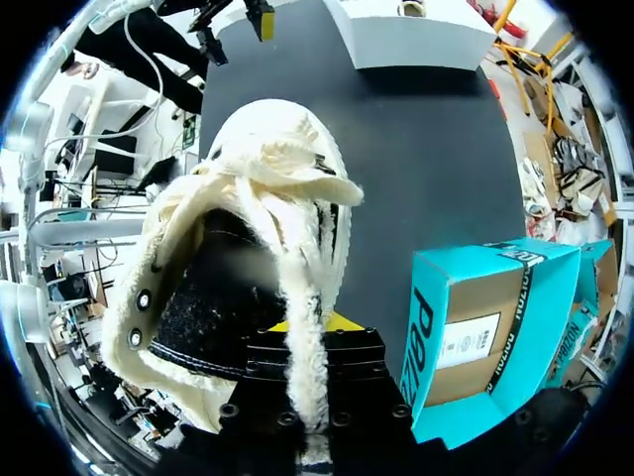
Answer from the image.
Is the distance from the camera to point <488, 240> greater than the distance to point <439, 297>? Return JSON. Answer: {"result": true}
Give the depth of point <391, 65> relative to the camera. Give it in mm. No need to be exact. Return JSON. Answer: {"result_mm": 296}
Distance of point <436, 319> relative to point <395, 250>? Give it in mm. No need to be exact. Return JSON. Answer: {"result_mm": 149}
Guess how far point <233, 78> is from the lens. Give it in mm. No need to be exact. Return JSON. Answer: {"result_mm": 369}
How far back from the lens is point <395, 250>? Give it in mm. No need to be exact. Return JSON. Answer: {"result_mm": 325}
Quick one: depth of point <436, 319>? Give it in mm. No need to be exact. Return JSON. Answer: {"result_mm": 193}
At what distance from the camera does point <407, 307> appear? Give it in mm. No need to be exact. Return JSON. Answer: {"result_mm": 328}
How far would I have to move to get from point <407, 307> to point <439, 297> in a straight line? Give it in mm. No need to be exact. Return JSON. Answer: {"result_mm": 150}
